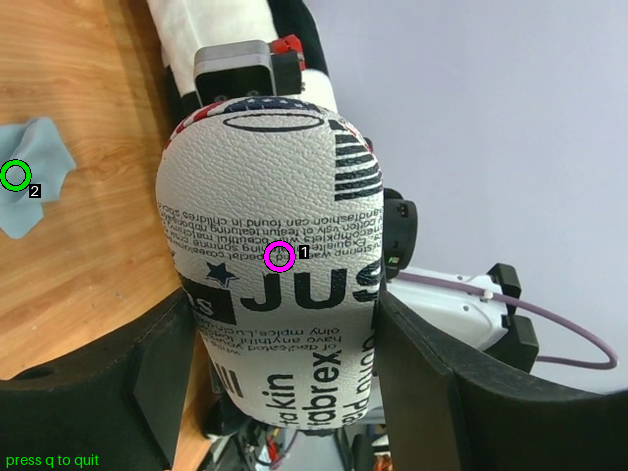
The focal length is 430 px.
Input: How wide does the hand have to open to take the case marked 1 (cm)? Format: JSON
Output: {"answer_cm": 5.7}
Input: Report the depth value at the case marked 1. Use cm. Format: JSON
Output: {"answer_cm": 10.9}
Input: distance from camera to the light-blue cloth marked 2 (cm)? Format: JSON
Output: {"answer_cm": 33.3}
